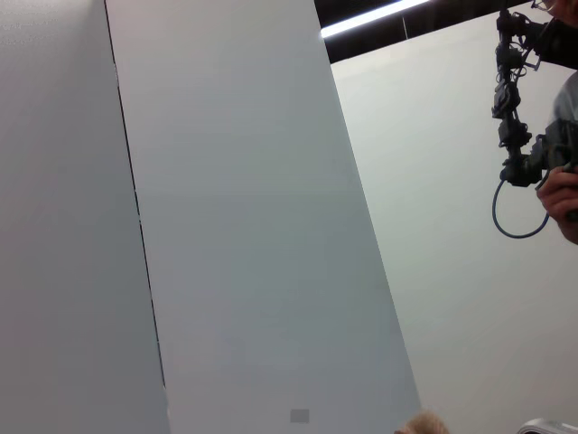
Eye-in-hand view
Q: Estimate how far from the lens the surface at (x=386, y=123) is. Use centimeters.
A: 222.2
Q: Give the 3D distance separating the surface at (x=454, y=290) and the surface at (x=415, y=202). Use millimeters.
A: 359
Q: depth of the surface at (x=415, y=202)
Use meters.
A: 2.091
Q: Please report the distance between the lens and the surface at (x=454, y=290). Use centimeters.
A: 196.6
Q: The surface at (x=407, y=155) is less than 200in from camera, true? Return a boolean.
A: true
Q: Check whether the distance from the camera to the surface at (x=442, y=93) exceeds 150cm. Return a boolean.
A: true
